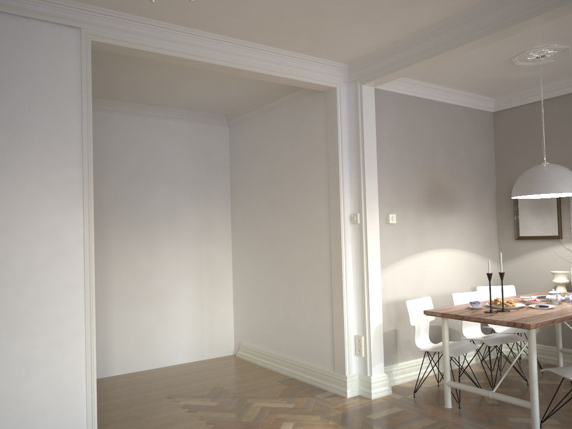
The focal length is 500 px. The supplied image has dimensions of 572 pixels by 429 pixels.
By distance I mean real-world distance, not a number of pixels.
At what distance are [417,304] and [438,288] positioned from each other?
0.69 metres

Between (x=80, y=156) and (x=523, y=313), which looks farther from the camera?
(x=523, y=313)

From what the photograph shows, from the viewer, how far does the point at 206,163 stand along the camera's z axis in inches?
224

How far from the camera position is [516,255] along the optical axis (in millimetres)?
5296

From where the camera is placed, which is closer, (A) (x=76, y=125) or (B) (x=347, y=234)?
(A) (x=76, y=125)

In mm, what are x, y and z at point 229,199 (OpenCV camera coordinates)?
(-661, -273, 5835)

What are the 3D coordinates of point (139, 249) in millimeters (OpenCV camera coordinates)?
(-1536, 291, 5208)

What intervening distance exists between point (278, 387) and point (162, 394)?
1026 mm

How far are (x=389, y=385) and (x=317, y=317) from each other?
2.82 feet

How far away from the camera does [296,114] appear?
473cm

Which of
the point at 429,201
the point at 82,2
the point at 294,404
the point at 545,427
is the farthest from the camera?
the point at 429,201

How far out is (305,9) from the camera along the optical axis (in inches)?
124

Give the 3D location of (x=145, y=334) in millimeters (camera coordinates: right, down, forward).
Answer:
(-1476, 1182, 5202)

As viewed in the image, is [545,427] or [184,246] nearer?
[545,427]

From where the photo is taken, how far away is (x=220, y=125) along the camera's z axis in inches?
228

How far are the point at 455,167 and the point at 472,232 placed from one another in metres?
0.72

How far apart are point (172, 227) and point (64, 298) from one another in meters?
2.51

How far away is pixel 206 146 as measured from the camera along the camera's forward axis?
5695 millimetres

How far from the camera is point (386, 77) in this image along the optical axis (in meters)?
4.00

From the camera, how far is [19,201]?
2837 millimetres

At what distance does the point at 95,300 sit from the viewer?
4.94 metres

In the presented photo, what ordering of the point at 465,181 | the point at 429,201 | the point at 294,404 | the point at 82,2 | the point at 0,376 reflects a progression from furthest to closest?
the point at 465,181 > the point at 429,201 > the point at 294,404 > the point at 82,2 > the point at 0,376

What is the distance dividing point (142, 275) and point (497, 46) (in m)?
3.94
